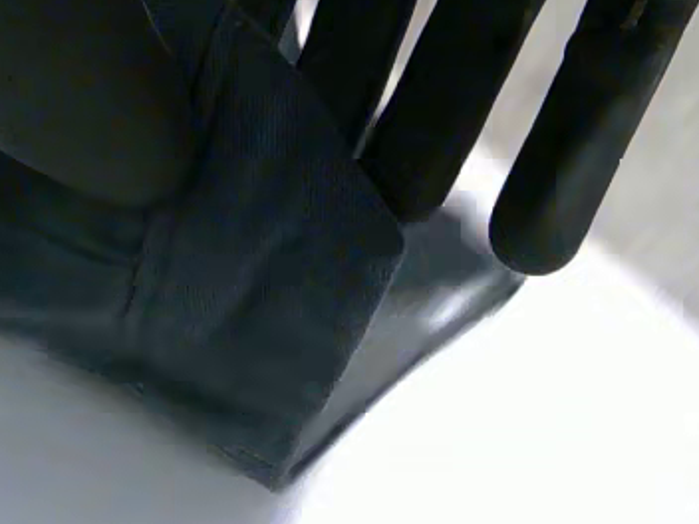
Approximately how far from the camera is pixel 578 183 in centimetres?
12.5

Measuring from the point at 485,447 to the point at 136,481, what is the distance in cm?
16.8

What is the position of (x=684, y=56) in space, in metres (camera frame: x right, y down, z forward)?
(0.232, -0.143, 0.557)

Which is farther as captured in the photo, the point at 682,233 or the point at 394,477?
the point at 682,233

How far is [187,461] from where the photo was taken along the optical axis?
232mm

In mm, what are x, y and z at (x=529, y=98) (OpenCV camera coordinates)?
(136, -125, 604)

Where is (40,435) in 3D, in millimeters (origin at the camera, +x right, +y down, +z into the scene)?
(-84, 47, 208)

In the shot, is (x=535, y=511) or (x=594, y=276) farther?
(x=594, y=276)

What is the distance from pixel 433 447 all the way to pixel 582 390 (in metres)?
0.157

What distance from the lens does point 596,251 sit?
61.9 cm

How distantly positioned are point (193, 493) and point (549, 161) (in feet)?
0.494

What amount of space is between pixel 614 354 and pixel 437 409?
0.216 metres

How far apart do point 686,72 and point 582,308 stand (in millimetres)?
185

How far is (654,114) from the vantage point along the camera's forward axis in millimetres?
576

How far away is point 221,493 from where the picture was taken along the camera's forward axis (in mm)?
232

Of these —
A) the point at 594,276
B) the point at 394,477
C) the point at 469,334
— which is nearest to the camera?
the point at 394,477

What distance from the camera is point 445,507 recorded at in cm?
29.1

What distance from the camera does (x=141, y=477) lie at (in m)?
0.218

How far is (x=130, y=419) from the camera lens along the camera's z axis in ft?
0.751

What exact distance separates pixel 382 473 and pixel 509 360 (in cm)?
14.7

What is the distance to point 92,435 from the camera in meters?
0.218

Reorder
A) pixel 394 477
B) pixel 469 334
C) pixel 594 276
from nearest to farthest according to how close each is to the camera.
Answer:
1. pixel 394 477
2. pixel 469 334
3. pixel 594 276
